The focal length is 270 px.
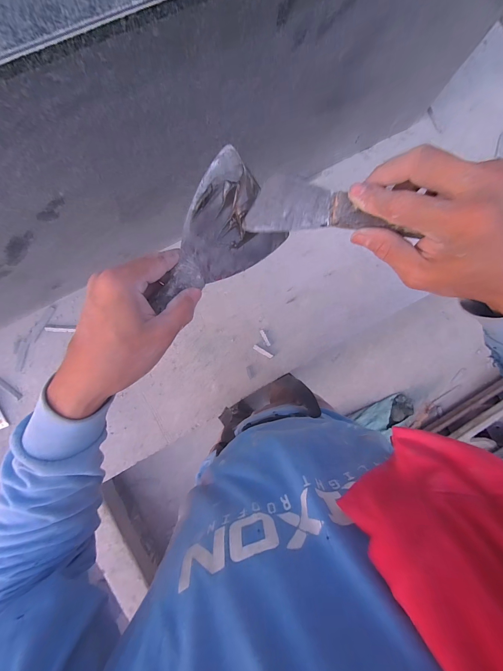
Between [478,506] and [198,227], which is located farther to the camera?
[198,227]

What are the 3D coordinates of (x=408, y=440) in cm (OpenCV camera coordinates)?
(12.2, 8.1, 21.0)

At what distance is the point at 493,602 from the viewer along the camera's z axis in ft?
0.415

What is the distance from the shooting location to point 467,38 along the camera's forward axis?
21.28 inches

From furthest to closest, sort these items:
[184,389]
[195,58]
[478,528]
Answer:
[184,389] → [195,58] → [478,528]

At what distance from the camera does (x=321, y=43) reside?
1.238ft

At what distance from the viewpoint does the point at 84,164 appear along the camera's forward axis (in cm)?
36.3

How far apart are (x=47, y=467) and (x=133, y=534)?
4.440ft

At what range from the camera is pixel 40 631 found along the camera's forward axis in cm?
19.6

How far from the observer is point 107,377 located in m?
0.194

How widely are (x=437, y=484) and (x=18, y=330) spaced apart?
0.808 meters

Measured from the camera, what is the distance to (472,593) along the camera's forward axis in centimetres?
13.0

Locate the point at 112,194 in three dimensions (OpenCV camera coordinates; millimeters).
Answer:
(-224, -227, 439)

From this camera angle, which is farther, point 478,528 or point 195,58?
point 195,58

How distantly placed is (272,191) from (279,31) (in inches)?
10.60

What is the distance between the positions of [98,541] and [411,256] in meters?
1.472

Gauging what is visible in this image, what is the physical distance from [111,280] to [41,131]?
0.255 metres

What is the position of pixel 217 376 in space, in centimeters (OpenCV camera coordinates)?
(-8.2, 9.9, 65.9)

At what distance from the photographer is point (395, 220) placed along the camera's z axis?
0.621ft

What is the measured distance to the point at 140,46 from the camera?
0.899 ft

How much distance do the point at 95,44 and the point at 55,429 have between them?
347 mm

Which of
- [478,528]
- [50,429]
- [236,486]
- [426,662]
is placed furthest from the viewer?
[236,486]

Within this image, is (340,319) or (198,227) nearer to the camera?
(198,227)
